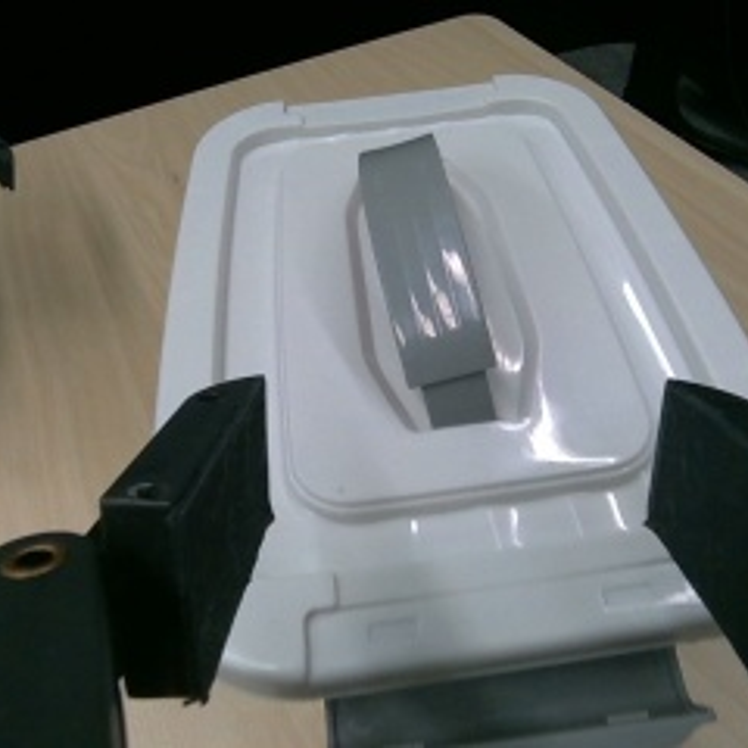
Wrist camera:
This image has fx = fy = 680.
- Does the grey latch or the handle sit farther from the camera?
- The handle.
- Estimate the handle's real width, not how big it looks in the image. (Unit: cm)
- Around 2.4 centimeters.
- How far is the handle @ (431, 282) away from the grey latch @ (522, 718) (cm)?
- Around 11.0 centimeters.
